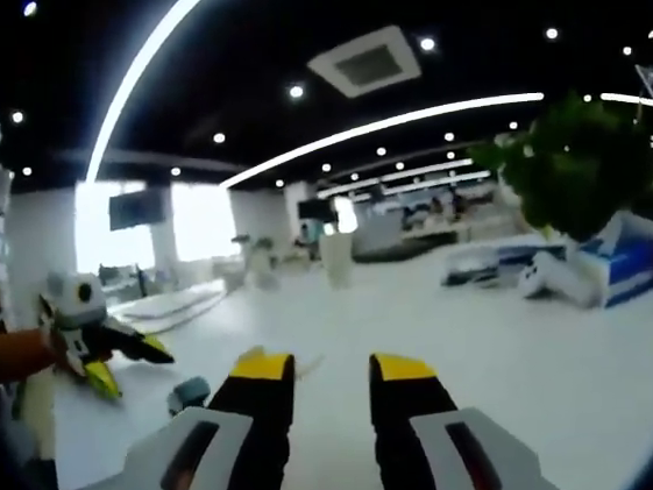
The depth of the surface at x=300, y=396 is 17cm.
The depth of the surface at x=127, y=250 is 327cm.
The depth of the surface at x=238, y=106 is 292cm.
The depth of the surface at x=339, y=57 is 200cm.
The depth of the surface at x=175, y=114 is 261cm.
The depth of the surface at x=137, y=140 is 281cm.
